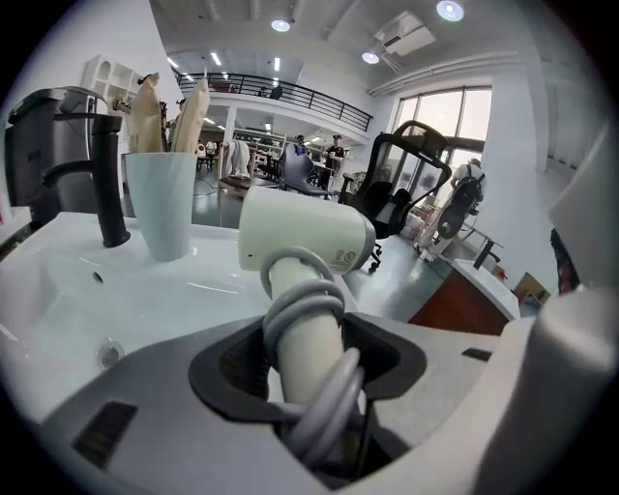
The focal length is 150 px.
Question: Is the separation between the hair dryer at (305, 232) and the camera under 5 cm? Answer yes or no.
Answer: no

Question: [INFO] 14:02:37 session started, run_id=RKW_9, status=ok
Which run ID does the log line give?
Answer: RKW_9

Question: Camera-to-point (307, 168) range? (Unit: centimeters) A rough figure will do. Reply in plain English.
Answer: The camera sees point (307, 168) at a depth of 159 cm.

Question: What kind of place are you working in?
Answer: A large indoor workspace with a mezzanine

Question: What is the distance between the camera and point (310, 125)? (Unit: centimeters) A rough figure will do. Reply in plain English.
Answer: In this image, the depth of point (310, 125) is roughly 463 cm.

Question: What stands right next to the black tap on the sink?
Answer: A pale cup holding upright items

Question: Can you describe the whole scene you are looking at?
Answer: Your gripper is in front of a white hair dryer with its grey cord wound around the handle. Behind it is a white sink area, and beyond that a bright, high-ceilinged room with office chairs, people, tall windows and a railed upper level.

